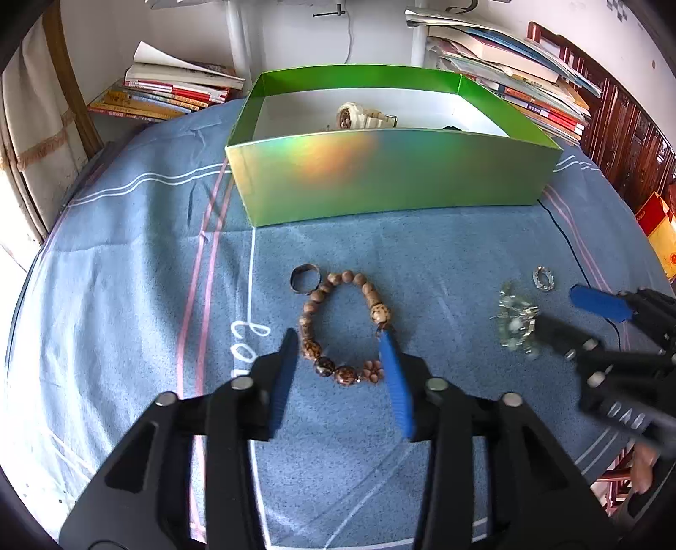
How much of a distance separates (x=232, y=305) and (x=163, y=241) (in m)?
0.098

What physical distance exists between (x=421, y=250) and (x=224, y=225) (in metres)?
0.154

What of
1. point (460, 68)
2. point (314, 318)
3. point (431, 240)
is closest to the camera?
point (314, 318)

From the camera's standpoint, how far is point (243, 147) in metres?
0.132

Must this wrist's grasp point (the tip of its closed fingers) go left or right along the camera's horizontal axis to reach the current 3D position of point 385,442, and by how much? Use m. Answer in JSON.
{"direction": "right", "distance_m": 0.025}

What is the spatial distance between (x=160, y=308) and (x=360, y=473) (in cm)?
16.5

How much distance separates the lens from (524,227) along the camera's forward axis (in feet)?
0.628

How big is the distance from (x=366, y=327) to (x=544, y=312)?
138 millimetres

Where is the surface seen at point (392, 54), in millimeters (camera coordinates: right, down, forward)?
(120, -467, 415)

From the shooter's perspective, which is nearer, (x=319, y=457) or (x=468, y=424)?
(x=468, y=424)

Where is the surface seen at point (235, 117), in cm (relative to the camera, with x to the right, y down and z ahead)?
(-15.0, -22.1, 31.5)

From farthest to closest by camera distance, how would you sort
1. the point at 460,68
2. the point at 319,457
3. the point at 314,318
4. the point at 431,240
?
the point at 460,68, the point at 431,240, the point at 314,318, the point at 319,457

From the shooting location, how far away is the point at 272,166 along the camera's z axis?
147mm

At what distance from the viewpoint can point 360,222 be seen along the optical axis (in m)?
0.192

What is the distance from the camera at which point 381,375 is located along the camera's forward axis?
132mm

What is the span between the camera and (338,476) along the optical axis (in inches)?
3.95

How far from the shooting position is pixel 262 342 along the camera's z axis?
0.143 metres

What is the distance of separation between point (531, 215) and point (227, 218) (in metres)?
0.284

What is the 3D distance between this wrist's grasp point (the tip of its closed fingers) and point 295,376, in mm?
33

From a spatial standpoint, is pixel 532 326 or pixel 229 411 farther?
pixel 532 326

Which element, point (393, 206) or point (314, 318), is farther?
point (393, 206)

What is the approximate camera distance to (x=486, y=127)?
250 mm

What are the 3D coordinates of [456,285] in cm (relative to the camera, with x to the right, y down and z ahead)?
(8.0, 1.2, 16.2)

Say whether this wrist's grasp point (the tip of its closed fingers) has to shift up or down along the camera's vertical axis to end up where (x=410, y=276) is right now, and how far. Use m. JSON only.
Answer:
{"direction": "up", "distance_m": 0.029}

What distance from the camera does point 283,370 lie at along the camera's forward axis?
0.289 feet

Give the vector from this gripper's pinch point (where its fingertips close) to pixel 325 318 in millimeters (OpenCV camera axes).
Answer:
(-7, -5, 21)

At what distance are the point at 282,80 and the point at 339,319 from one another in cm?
28.5
